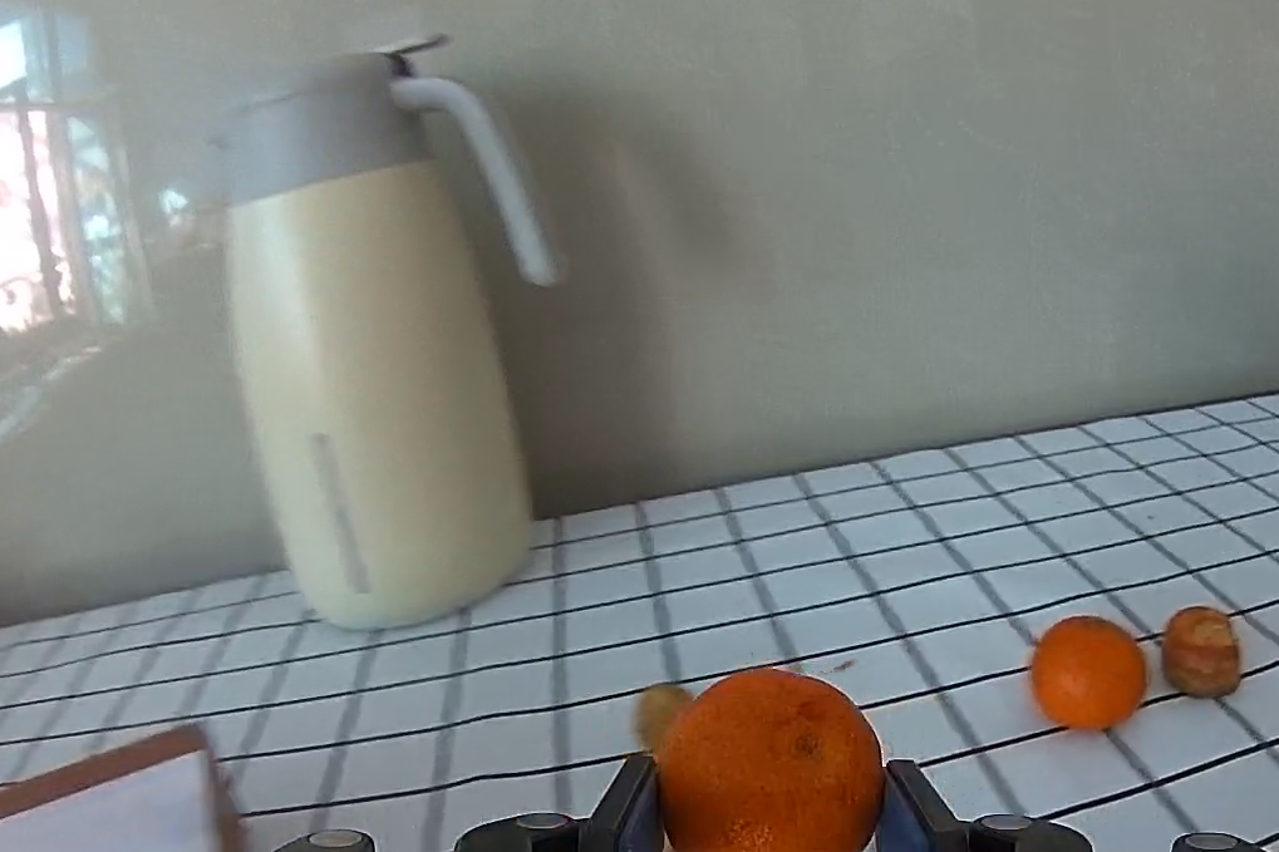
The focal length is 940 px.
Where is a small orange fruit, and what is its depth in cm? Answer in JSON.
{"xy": [1090, 671], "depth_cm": 31.0}
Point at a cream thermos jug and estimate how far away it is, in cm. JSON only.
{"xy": [358, 309], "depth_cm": 38.8}
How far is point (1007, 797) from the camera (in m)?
0.298
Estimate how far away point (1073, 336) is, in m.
0.613
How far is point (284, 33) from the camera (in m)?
0.441
